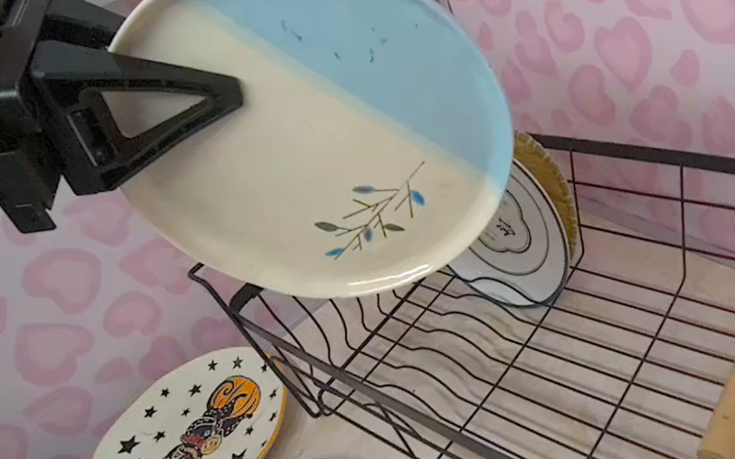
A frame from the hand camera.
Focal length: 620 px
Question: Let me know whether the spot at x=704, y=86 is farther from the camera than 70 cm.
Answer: no

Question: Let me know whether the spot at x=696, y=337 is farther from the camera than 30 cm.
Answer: yes

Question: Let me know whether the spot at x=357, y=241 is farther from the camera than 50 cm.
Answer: no

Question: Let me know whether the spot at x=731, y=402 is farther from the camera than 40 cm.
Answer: no

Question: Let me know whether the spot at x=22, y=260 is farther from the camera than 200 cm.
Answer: no

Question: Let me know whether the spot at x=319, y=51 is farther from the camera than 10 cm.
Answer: yes

